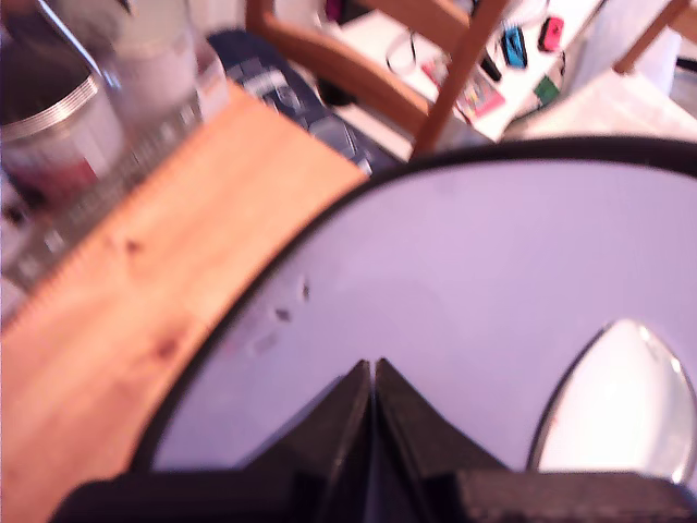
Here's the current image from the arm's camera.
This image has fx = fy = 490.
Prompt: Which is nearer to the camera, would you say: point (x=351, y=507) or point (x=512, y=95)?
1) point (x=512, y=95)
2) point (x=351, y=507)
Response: 2) point (x=351, y=507)

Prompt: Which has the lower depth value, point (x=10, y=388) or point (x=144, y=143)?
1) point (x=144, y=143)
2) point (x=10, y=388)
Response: 2) point (x=10, y=388)

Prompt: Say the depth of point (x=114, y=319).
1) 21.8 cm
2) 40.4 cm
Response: 2) 40.4 cm

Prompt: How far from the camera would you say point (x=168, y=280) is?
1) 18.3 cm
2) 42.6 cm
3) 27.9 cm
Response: 2) 42.6 cm

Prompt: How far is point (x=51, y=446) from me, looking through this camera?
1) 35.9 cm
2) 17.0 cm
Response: 1) 35.9 cm

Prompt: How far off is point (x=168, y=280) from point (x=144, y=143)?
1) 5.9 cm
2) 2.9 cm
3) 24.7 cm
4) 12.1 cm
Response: 4) 12.1 cm

